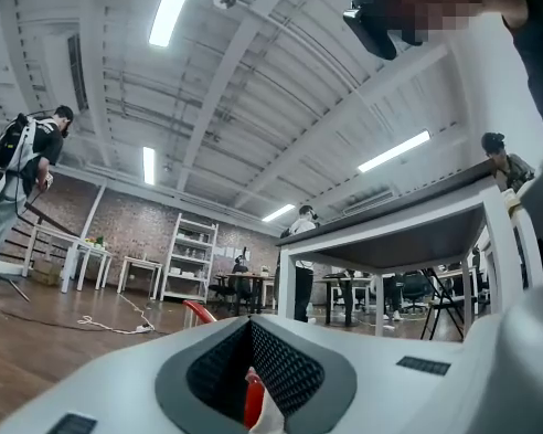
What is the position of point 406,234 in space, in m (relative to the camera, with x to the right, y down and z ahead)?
(0.476, 0.053, 0.507)

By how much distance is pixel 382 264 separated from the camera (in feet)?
3.63

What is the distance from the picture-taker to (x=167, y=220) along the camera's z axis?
3882 millimetres

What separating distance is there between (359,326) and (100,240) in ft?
16.72

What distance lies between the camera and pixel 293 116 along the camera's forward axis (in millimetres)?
2509

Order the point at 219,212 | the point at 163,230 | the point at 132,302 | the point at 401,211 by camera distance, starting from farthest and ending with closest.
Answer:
the point at 219,212 > the point at 163,230 > the point at 132,302 > the point at 401,211

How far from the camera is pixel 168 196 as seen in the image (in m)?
4.05

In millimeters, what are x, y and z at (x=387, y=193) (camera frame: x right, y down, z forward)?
(2947, -621, 3848)

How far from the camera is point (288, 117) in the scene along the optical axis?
2.53m

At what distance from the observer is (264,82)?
2.00 m

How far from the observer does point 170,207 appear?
4.05m

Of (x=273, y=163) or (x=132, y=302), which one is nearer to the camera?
(x=132, y=302)

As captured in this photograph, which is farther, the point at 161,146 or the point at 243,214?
the point at 243,214

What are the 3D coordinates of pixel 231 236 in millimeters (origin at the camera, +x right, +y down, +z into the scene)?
(-1227, 602, 4936)

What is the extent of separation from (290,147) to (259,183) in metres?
1.10

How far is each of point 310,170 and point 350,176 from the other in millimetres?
978

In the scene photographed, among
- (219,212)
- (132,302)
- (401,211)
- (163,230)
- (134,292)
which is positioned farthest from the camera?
(219,212)

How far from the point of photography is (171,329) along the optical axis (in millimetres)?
1264

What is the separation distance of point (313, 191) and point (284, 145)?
178.2cm

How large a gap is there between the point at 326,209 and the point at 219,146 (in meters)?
3.67

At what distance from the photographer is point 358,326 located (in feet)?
7.72

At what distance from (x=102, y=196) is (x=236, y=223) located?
12.773 ft

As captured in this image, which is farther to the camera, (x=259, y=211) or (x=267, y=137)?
(x=259, y=211)
